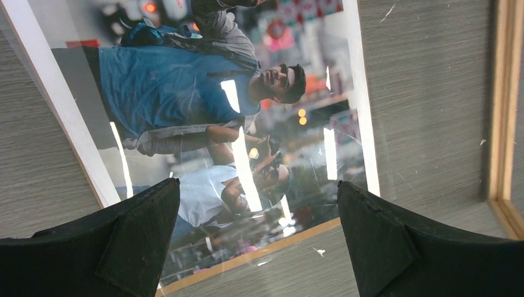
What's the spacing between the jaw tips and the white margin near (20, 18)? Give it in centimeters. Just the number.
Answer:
22.3
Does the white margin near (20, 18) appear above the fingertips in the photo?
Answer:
yes
